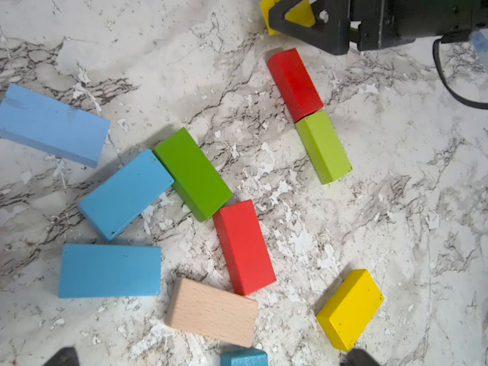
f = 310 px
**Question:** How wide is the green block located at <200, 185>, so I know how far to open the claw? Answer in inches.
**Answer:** approximately 1.2 inches

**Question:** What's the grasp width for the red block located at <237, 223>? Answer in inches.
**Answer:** approximately 1.2 inches

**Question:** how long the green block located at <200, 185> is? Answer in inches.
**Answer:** approximately 2.3 inches

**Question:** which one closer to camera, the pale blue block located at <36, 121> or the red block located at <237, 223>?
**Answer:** the pale blue block

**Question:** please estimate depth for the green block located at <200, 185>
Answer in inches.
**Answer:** approximately 8.7 inches

